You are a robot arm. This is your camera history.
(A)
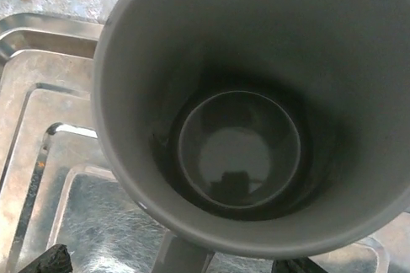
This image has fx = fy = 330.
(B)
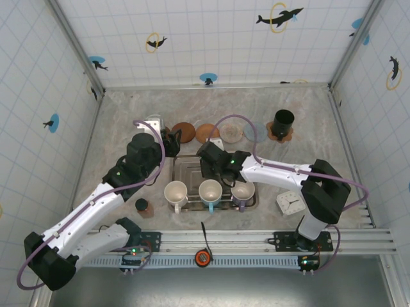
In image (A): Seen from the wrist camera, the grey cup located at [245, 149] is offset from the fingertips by 4.1 cm right.
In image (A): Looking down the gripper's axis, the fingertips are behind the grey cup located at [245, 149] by 9.0 cm.
